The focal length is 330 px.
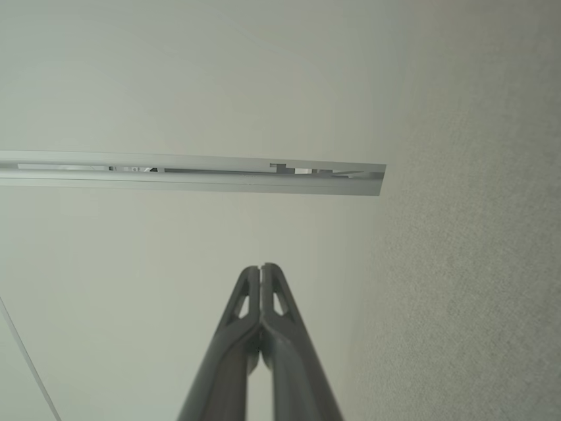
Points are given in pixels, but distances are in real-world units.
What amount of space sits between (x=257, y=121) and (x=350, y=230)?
1.012 ft

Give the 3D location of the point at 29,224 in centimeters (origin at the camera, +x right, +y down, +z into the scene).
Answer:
(-55.2, 3.1, 66.3)

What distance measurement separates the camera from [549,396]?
0.147 metres

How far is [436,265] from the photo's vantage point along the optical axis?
0.815 ft

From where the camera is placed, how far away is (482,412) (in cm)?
18.8

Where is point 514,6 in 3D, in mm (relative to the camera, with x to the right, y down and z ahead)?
(126, -110, 179)

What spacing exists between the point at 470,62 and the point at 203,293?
2.295ft

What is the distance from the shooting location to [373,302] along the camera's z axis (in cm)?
39.6

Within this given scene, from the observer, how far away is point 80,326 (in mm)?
791

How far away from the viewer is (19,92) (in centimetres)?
55.9

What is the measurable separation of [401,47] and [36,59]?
25.06 inches

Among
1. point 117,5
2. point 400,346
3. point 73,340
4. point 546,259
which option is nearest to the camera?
point 546,259

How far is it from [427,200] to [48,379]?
1122 millimetres

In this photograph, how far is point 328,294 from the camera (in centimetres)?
79.0

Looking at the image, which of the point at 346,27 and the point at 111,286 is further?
the point at 111,286

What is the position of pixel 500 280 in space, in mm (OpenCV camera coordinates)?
(120, 38, 181)

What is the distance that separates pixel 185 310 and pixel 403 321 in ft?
2.032

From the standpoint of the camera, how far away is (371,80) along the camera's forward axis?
589mm

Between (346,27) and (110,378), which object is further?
(110,378)

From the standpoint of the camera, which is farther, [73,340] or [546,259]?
[73,340]

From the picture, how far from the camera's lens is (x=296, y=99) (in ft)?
1.935

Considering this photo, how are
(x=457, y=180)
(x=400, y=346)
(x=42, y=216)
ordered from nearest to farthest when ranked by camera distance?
(x=457, y=180) < (x=400, y=346) < (x=42, y=216)

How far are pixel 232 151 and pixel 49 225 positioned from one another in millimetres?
441
